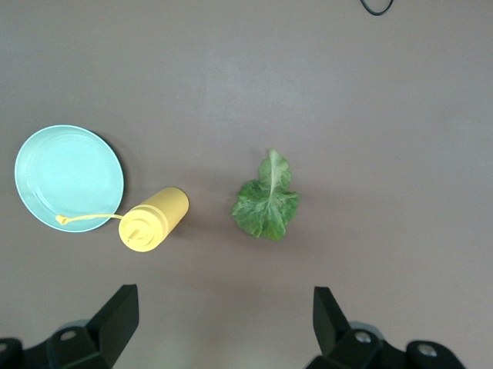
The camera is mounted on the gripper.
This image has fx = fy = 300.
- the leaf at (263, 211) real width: 0.11m
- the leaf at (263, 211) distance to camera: 0.56m
